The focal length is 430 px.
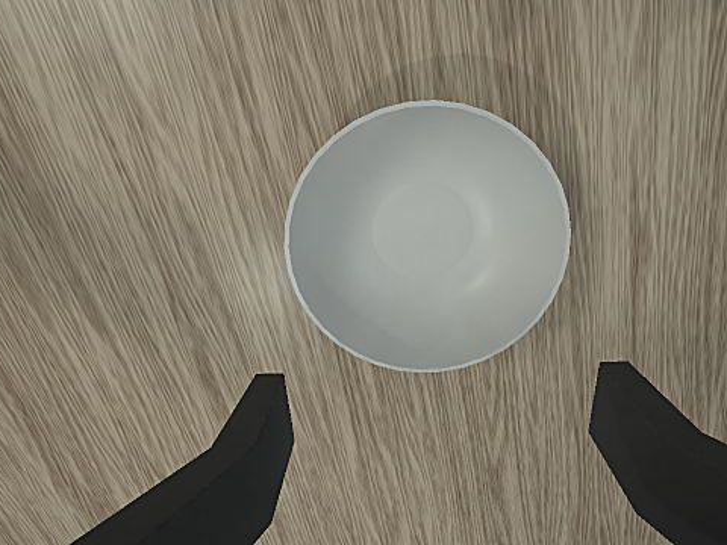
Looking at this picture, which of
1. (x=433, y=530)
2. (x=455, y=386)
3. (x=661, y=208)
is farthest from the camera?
(x=433, y=530)

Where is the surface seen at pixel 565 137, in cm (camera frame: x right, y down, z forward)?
(14.3, -9.6, 29.6)

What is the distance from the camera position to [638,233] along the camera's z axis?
0.316m

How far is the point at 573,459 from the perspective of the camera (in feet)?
1.313

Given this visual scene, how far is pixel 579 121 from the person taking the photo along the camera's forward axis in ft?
0.956

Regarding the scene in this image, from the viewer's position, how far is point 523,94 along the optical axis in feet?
0.946

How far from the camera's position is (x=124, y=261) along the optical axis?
36.0 centimetres

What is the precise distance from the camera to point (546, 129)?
0.295 meters

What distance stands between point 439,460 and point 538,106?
0.323 metres

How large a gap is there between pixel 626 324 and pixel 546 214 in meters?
0.142

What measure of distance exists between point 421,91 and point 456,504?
0.389 m

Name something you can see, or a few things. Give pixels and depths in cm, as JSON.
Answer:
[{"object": "bowl", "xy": [427, 236], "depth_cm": 32.7}]

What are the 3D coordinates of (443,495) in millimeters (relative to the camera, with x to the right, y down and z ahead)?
(80, 224, 429)

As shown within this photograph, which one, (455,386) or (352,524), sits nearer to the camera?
(455,386)

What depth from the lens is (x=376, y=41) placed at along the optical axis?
28.5 centimetres

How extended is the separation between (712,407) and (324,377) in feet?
1.141

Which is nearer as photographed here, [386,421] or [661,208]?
[661,208]

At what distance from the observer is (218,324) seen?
1.230ft
